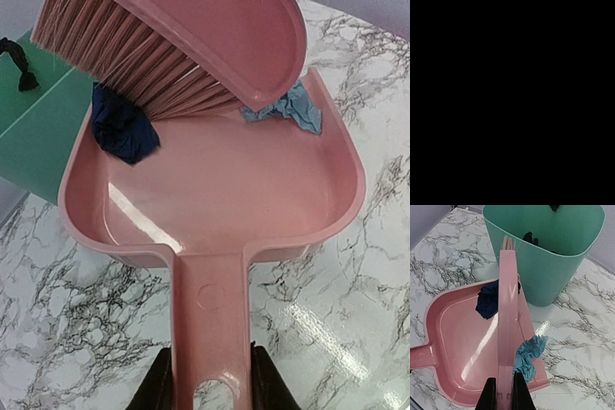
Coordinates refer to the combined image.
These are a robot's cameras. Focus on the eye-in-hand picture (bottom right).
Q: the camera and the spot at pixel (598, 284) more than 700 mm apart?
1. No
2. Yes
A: 1.
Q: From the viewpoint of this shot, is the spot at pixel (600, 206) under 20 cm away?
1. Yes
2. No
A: 2.
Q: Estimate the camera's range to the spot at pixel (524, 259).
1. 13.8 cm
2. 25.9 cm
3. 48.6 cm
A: 2.
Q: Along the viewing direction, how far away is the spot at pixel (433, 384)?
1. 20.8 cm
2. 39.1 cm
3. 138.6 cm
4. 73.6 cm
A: 2.
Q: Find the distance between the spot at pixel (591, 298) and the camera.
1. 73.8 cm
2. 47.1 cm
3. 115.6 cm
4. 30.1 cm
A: 2.
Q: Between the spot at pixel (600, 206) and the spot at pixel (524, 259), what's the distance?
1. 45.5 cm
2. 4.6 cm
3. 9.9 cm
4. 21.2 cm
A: 4.
